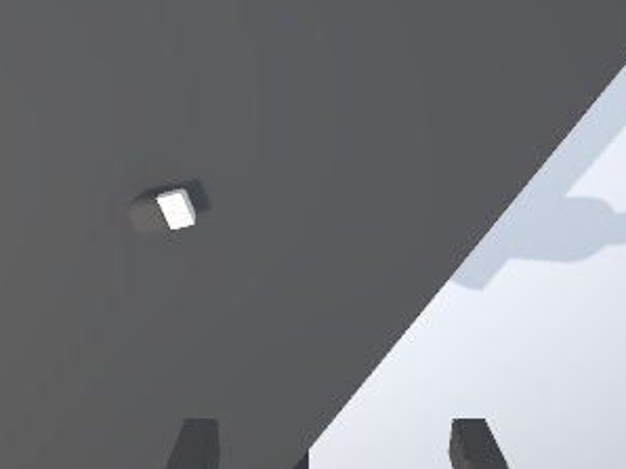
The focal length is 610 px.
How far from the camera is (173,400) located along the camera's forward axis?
459mm

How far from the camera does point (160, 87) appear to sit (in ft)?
1.097

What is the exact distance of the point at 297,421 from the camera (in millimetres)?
473

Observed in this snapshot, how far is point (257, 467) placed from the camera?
0.503 metres

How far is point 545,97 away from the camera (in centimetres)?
34.0

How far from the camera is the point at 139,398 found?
45.7cm

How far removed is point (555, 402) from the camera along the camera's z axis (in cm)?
137.6
